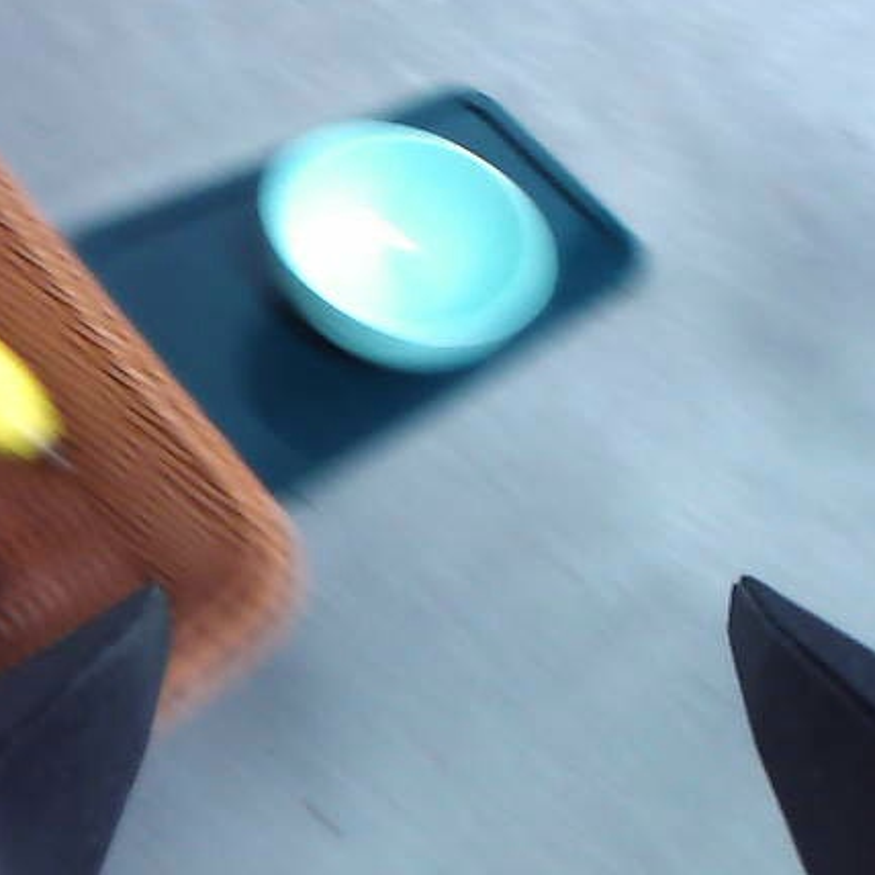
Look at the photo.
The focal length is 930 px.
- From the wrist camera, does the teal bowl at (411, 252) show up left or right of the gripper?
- Confirmed: left.
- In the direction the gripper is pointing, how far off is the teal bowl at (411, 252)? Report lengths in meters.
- 0.348m from the fingertips.
